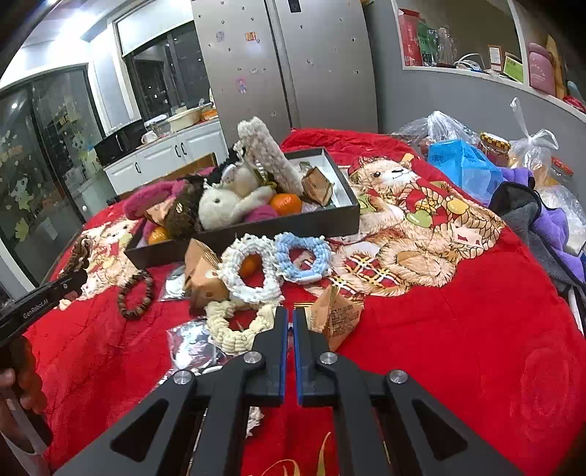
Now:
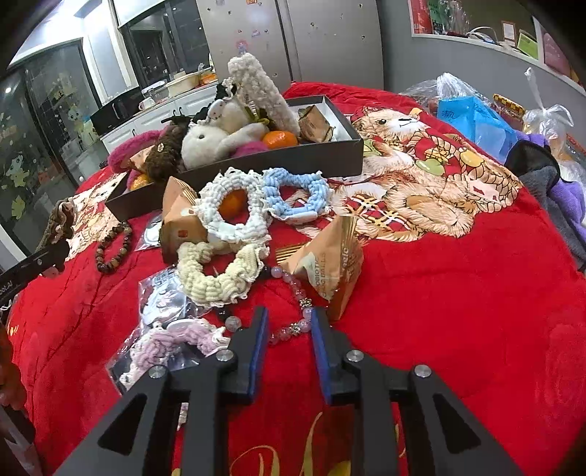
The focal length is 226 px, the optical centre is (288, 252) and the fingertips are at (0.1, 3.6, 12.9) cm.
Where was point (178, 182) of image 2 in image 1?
[199, 244]
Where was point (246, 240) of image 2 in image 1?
[264, 301]
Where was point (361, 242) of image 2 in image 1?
[358, 299]
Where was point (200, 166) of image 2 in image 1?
[217, 228]
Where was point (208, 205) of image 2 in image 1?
[230, 270]
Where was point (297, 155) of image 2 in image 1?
[302, 220]
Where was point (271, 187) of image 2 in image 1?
[282, 253]
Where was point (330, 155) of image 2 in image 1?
[331, 218]
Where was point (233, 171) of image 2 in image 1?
[249, 238]
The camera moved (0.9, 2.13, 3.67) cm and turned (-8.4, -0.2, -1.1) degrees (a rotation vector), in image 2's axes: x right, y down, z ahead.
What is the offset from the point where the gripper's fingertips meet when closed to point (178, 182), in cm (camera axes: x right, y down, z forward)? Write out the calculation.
Match in image 1: (199, 244)
Lens distortion: too large to triangulate
Estimated depth ~ 17.9 cm
Right of the camera ~ -9.9 cm
Down from the camera ~ -6.4 cm
Offset = (right, down, depth) - fingertips = (-9.9, -6.4, 17.9) - (0.1, 3.6, 12.9) = (-10.0, -10.0, 5.0) cm
Is that point where the fingertips would close? no
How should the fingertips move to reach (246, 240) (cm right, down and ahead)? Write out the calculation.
Match in image 1: (264, 301)
Lens distortion: small
Without the rotation = (264, 301) rotated by (8.4, 0.2, 1.1) degrees = (265, 267)
Parallax in y = 267 - 240 = 27 px
Pixels from centre = 267 - 252 = 15 px
Depth = (focal length * move down - pixels from centre * move ahead) / parallax = (226 * 2.13 - 15 * 3.67) / 27 = (481.38 - 55.05) / 27 = 426.33 / 27 = 15.8 cm
Right of the camera = (x - centre x) * depth / focal length = (246 - 288) * 15.8 / 226 = -2.9 cm
Down from the camera = (y - centre y) * depth / focal length = (240 - 252) * 15.8 / 226 = -0.8 cm
Offset = (right, down, depth) - fingertips = (-2.9, -0.8, 15.8) - (0.1, 3.6, 12.9) = (-3.0, -4.4, 2.9) cm
Is that point where the fingertips would close? no
